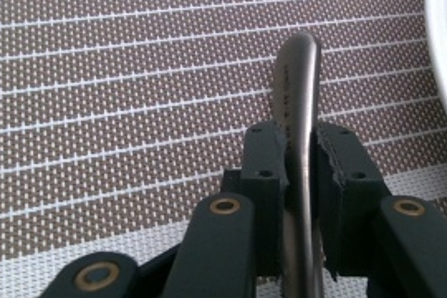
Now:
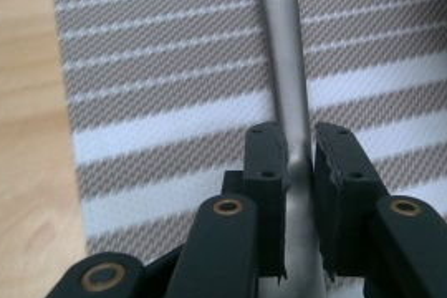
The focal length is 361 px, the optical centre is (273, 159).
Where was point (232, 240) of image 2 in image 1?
on the gripper
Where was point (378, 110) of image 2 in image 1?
hidden
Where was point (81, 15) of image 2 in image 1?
[13, 107]
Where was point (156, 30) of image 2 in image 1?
[101, 130]
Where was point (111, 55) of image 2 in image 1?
[44, 160]
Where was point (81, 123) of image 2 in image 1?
out of view
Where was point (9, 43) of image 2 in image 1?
out of view
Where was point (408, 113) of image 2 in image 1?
hidden
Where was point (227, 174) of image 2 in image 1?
on the gripper
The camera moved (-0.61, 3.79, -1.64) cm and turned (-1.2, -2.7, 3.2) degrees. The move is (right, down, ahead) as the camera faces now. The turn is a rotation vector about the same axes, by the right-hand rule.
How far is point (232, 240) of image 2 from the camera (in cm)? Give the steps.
Match in image 1: it moves with the camera, so can't triangulate
Depth by eye ≈ 6.4 cm
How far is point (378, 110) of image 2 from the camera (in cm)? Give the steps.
Match in image 1: hidden, so can't triangulate
Depth by eye ≈ 12.5 cm
